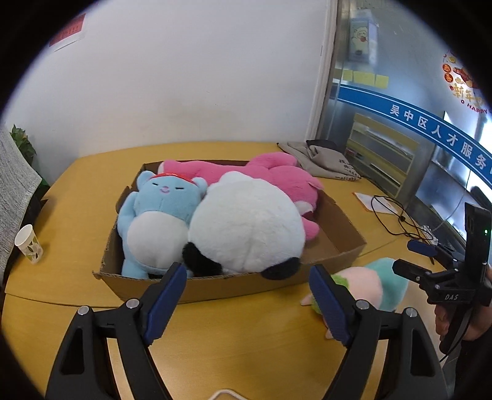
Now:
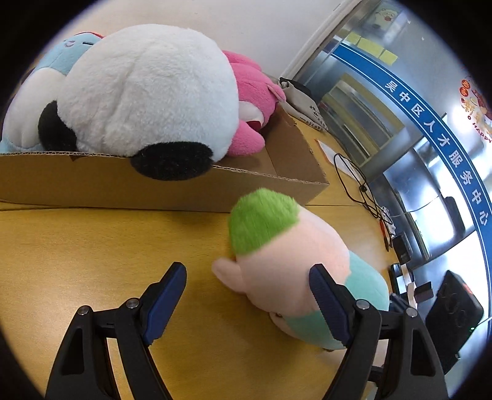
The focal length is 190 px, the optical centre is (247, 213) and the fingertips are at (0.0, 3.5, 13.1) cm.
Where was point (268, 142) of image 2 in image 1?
[320, 220]
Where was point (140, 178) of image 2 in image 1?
[263, 280]
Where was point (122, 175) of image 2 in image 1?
[250, 280]
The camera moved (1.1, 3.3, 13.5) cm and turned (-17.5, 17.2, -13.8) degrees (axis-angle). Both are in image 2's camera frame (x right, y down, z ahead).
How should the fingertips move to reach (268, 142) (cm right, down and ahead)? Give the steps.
In image 1: (320, 220)
Lens distortion: too large to triangulate
Depth ≈ 33.2 cm
Right of the camera ≈ 4.0 cm
Down from the camera ≈ -13.0 cm
Offset = (right, down, depth) - fingertips = (4.0, -13.0, 33.2) - (0.0, 3.5, 13.1) = (4.0, -16.5, 20.1) cm
Would the fingertips close on that exact spot? no
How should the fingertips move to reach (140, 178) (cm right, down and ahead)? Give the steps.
In image 1: (263, 280)
Lens distortion: too large to triangulate
Depth ≈ 13.0 cm
Right of the camera ≈ -8.4 cm
Down from the camera ≈ -2.7 cm
Offset = (right, down, depth) - fingertips = (-8.4, -2.7, 13.0) - (0.0, 3.5, 13.1) = (-8.4, -6.2, -0.1) cm
Would the fingertips close on that exact spot? no
